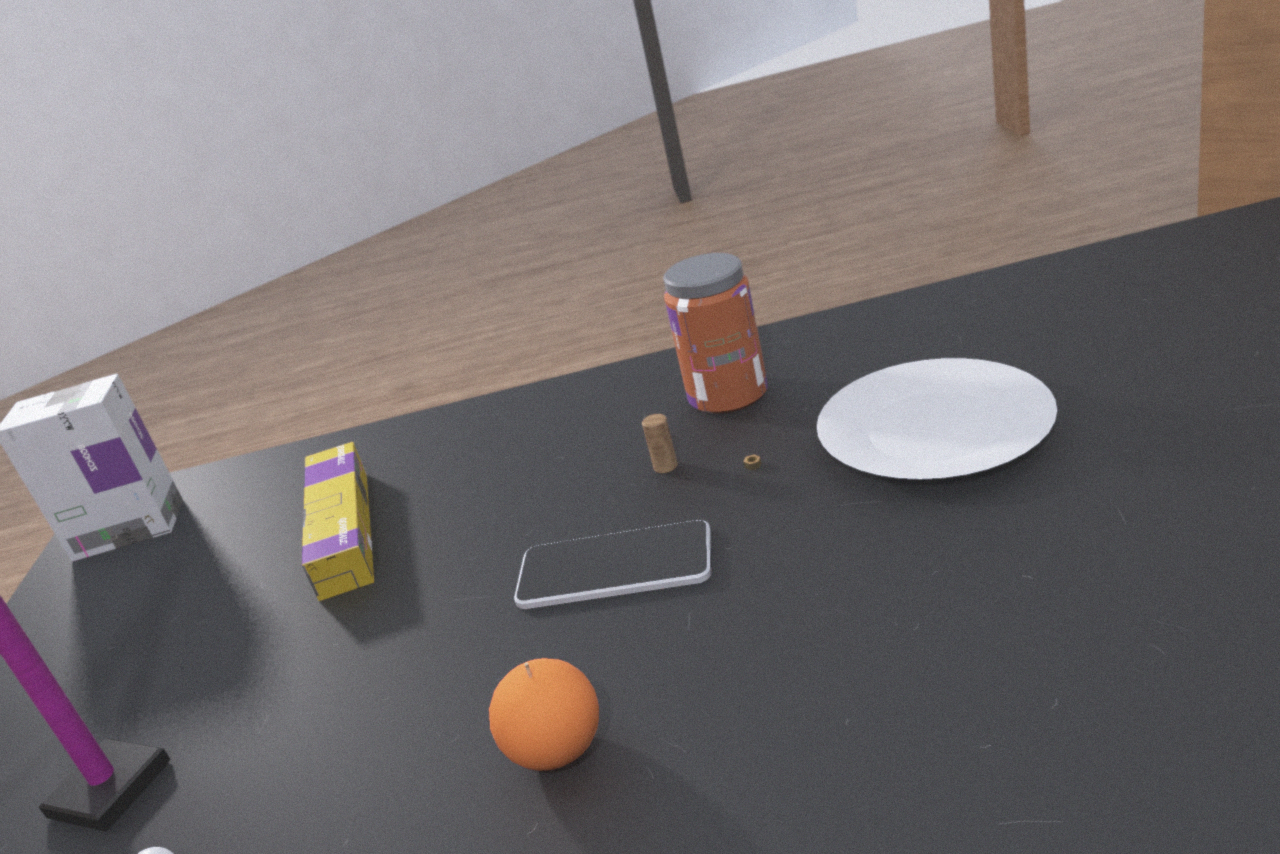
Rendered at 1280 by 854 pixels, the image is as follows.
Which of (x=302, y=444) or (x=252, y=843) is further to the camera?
(x=302, y=444)

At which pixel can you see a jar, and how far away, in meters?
(715, 332), 0.955 meters

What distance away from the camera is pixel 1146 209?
280.2 centimetres

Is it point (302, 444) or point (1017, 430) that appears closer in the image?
point (1017, 430)

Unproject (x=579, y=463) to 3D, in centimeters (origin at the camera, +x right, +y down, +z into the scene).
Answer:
(-5.6, 3.4, 98.2)

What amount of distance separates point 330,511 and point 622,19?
4.284m

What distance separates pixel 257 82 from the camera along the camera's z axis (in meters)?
3.814

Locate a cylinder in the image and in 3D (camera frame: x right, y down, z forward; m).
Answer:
[659,443], at (0.017, 0.014, 0.918)

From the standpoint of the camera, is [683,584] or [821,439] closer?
[683,584]

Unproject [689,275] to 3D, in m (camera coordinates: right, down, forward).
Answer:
(0.045, -0.136, 0.957)

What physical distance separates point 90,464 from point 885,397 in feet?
2.421

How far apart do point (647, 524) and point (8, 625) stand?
0.453 meters

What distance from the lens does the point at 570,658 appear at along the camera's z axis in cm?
74.9

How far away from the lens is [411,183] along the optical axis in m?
4.296

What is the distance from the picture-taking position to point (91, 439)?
986mm

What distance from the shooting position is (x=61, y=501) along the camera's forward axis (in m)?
1.007

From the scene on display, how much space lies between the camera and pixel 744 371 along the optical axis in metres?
0.980

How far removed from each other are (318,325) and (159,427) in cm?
63.9

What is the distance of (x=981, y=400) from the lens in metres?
0.914
